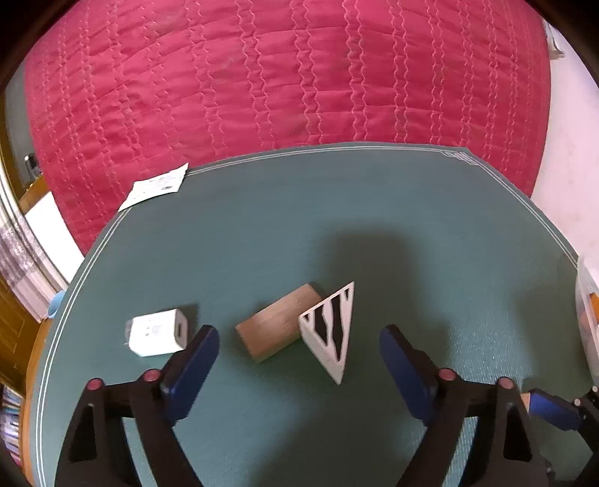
Along the viewing direction, how far away is the white plug-in charger at column 157, row 333? Tell me briefly.
13.7 cm.
Please verify whether the lens is less than 30 cm from the brown wooden block at column 279, row 327. Reply YES or NO.
YES
Depth reading at the green felt tabletop at column 374, row 209? Tell me briefly.
Depth: 24.6 cm.
How far from the camera would you say the white paper slip at column 155, row 185 is? Answer in a sentence.
I'd estimate 37.2 cm.
